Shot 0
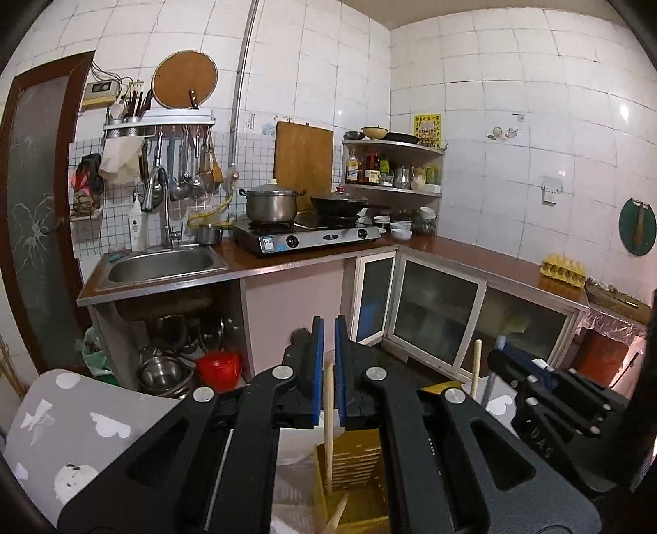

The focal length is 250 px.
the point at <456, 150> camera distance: 1.54 m
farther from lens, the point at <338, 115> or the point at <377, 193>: The point at <377, 193>
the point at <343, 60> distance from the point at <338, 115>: 0.49 m
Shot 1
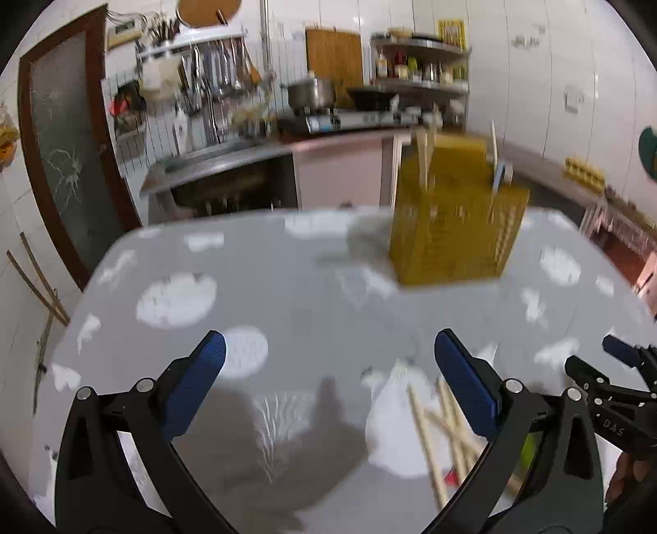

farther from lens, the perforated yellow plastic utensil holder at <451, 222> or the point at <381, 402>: The perforated yellow plastic utensil holder at <451, 222>
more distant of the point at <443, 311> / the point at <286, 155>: The point at <286, 155>
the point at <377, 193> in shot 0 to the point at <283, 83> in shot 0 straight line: 1.08 m
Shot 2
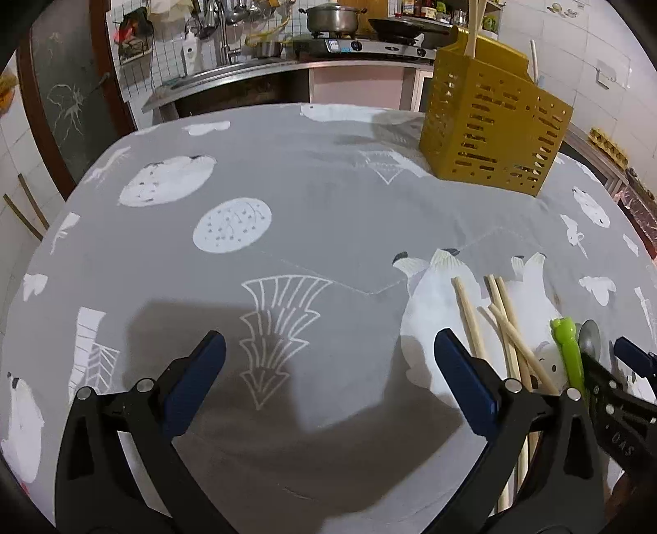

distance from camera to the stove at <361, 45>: 0.80 m
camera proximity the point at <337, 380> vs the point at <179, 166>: The point at <337, 380>
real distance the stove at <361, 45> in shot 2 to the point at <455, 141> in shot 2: 1.02 m
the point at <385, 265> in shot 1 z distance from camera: 0.33 m
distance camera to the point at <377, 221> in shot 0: 1.85 m
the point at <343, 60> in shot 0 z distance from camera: 1.48 m
